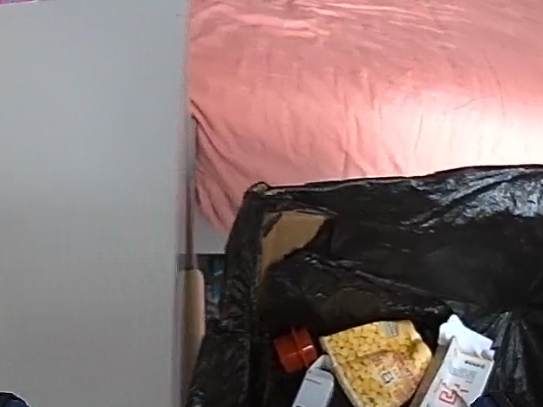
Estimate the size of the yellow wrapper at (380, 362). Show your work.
Physical size ≈ 8.2 cm
Opposite edges: (357, 326), (406, 400)
Apparent size = √((406 − 357)² + (400 − 326)²) = 89 px
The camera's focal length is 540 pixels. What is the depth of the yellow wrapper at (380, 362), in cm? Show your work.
Depth = focal length × physical size / apparent size = 540 × 8.2 / 89 = 49.8 cm
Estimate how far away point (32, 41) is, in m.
0.301
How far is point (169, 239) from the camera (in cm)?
21.2
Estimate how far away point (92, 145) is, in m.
0.243
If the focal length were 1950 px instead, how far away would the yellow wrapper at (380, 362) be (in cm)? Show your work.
Depth = focal length × physical size / apparent size = 1950 × 8.2 / 89 = 179.7 cm
